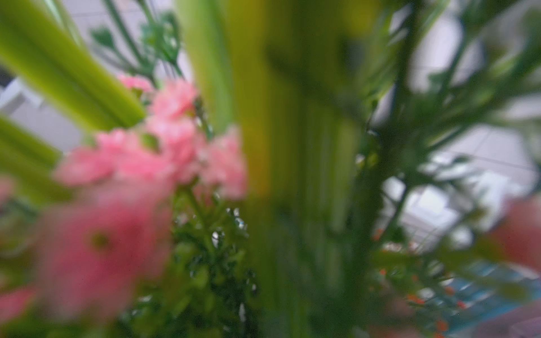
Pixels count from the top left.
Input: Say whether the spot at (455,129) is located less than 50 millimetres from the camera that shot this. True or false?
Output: false
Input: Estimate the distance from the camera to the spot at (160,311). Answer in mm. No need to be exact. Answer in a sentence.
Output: The z-distance from the camera to the spot at (160,311) is 74 millimetres.
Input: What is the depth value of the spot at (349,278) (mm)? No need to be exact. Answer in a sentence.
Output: The picture puts the spot at (349,278) at a depth of 74 millimetres.
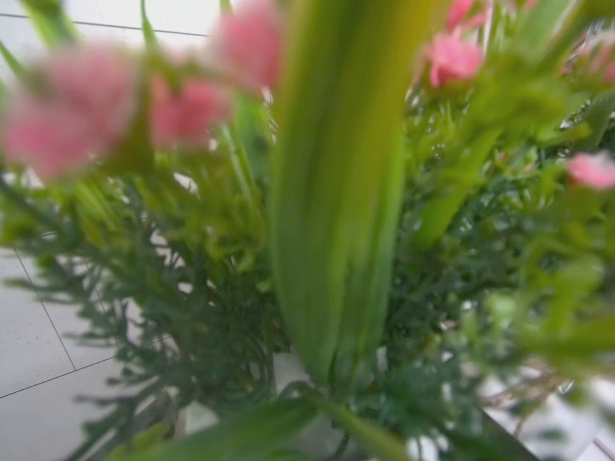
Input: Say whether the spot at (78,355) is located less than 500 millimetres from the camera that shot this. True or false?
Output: true
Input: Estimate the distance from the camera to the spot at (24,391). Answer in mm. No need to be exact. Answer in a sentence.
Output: The z-distance from the camera to the spot at (24,391) is 249 millimetres.
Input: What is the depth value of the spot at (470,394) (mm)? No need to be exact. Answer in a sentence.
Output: The picture puts the spot at (470,394) at a depth of 84 millimetres.
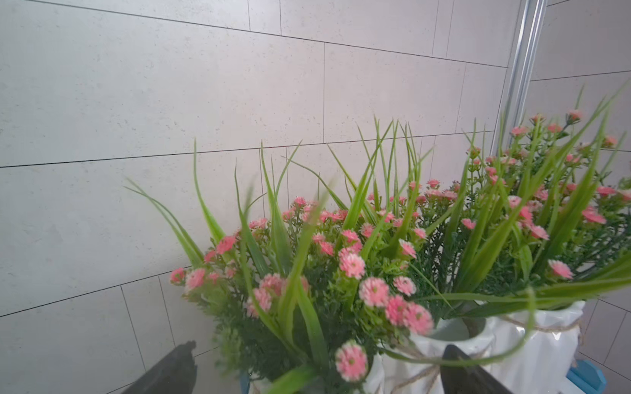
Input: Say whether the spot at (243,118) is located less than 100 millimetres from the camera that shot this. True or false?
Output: false
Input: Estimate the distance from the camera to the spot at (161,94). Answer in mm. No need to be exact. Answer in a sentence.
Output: The z-distance from the camera to the spot at (161,94) is 267 millimetres.
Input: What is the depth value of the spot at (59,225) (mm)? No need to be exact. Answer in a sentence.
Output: The picture puts the spot at (59,225) at a depth of 254 millimetres.
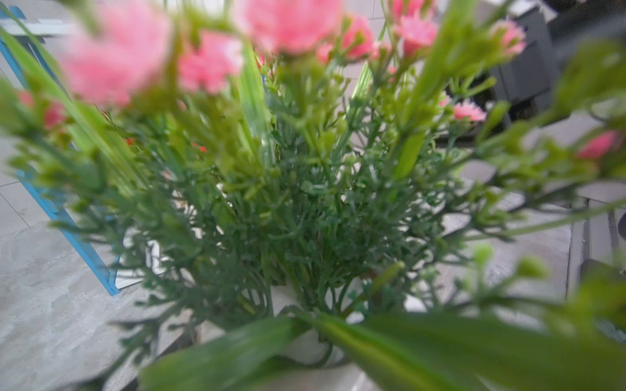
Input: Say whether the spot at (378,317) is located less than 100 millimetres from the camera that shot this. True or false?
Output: true
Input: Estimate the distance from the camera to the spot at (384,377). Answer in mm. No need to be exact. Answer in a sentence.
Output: The z-distance from the camera to the spot at (384,377) is 54 millimetres.
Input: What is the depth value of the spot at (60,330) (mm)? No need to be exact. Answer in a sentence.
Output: The picture puts the spot at (60,330) at a depth of 250 millimetres.
